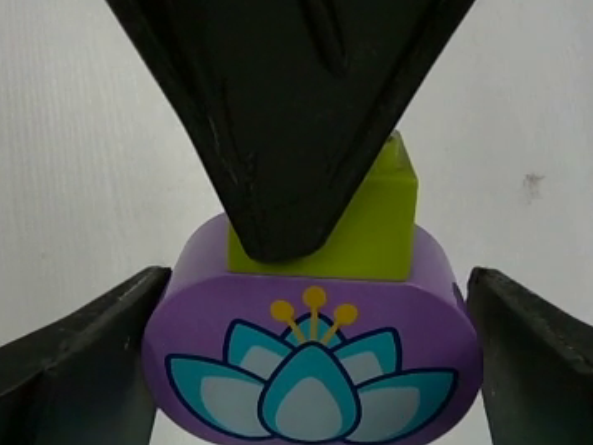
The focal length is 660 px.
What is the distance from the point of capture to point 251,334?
11.8cm

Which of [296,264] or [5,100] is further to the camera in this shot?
[5,100]

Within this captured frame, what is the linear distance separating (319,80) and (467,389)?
0.067 m

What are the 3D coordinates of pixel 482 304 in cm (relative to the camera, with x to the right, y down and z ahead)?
(3.9, 1.7, 13.7)

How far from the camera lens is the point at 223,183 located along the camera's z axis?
0.327 ft

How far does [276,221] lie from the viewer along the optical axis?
0.339 ft

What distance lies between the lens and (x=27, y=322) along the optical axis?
0.298 m

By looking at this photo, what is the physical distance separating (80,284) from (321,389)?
0.688 ft

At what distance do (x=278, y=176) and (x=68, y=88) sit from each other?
0.815 ft

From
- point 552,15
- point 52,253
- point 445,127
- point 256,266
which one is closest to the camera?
point 256,266

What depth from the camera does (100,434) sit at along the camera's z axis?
108 mm

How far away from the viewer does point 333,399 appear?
0.124 meters

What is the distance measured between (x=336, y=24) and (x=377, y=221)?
0.038 m

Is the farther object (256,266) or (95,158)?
(95,158)

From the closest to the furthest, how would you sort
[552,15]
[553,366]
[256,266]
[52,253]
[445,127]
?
[553,366], [256,266], [52,253], [445,127], [552,15]

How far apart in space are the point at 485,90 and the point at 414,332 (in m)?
0.288

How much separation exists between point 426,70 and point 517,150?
1.015 feet

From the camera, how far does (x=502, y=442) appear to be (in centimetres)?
12.4

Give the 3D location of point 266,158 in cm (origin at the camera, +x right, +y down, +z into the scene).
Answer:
(-0.4, -0.9, 9.7)

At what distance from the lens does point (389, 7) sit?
0.081 m

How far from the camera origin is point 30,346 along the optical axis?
0.099m

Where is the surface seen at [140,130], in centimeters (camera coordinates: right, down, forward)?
(-7.6, -4.5, 32.1)
